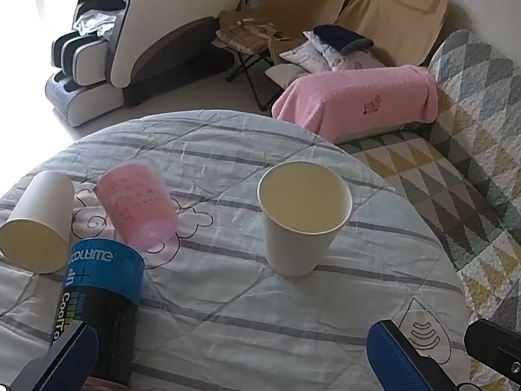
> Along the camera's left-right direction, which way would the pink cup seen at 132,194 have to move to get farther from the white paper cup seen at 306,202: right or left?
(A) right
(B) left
(B) left
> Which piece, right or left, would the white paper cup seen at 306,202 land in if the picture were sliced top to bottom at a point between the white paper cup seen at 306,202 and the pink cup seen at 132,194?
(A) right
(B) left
(A) right
